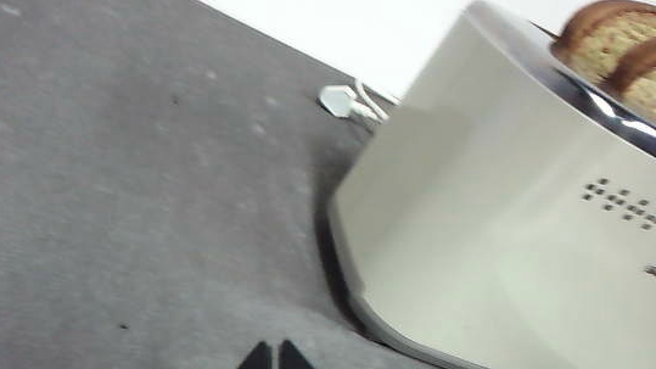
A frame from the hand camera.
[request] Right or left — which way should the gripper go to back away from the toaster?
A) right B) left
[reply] B
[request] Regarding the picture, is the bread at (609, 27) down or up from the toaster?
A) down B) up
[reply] B
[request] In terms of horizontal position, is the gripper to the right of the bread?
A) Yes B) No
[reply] B
